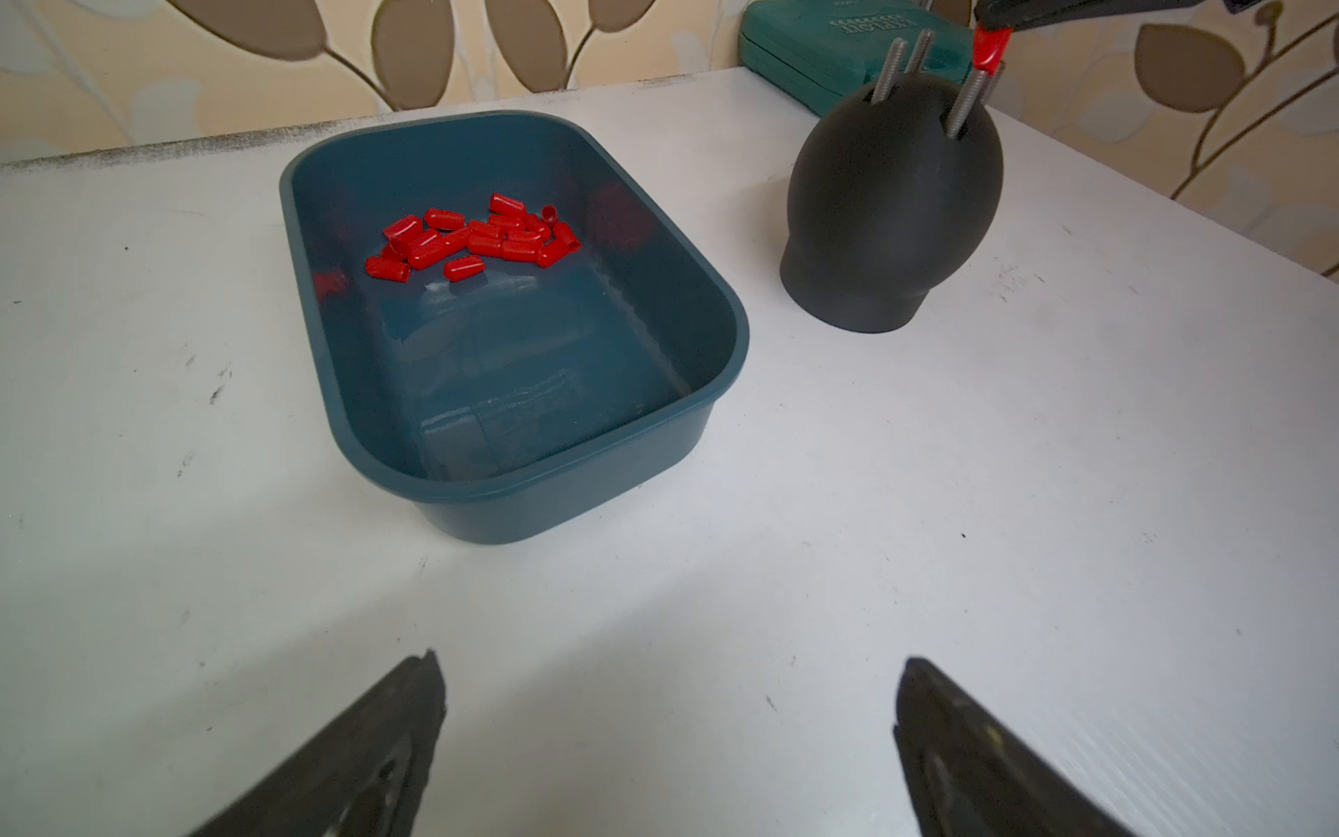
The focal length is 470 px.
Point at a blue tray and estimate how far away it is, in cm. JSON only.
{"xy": [518, 390], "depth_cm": 25.0}
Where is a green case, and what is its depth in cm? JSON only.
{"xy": [816, 44], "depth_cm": 47.8}
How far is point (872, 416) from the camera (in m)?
0.27
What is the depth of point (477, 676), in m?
0.17
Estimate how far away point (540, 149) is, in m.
0.31
